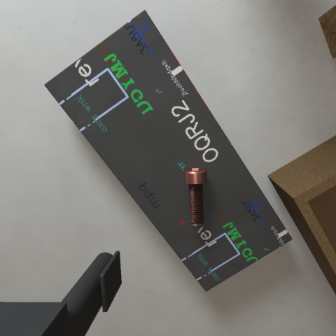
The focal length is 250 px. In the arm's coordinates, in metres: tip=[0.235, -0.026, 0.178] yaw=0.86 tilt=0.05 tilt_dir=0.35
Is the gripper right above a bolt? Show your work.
Bolt: at (195, 193)
Going straight down, the gripper lands at: (211, 186)
Error right in the picture ~ -0.014 m
Error up in the picture ~ -0.002 m
Picture right, in the arm's axes = (cos(yaw), sin(yaw)) = (cos(0.86), sin(0.86)) = (0.652, 0.758)
Picture up, in the arm's axes = (-sin(yaw), cos(yaw)) = (-0.758, 0.652)
Move = error right * picture right + error up * picture up = -0.014 * (0.652, 0.758) + (-0.002) * (-0.758, 0.652) = (-0.008, -0.012) m
Goal = tip + move = (0.235, -0.026) + (-0.008, -0.012) = (0.227, -0.038) m
Length of the move = sqrt((-0.008)**2 + (-0.012)**2) = 0.014 m
Lined up (within 0.02 m)? 0.014 < 0.02, so yes
